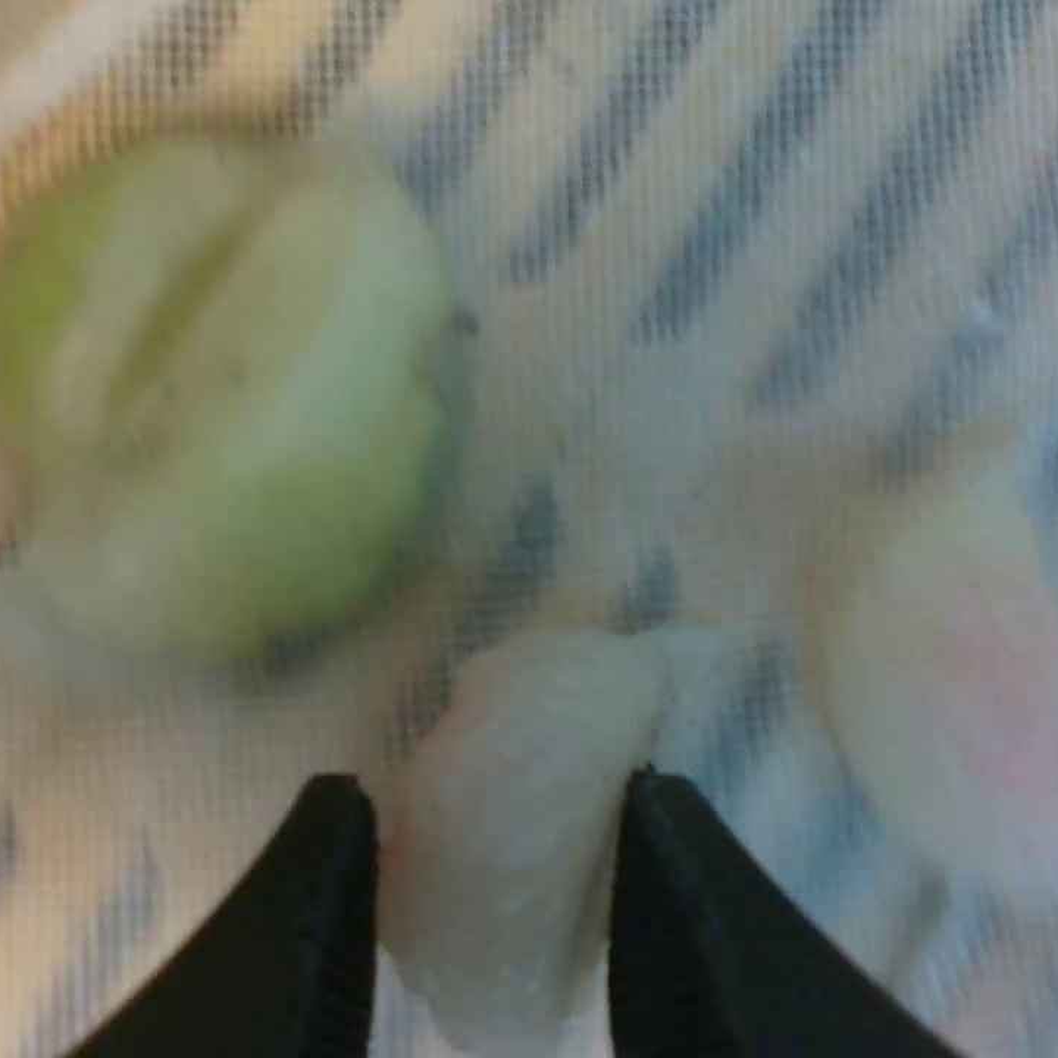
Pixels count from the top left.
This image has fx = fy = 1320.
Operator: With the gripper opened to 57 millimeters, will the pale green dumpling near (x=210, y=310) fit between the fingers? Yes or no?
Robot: yes
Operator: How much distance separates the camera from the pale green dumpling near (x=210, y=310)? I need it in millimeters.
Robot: The pale green dumpling near (x=210, y=310) sits about 113 millimeters away.
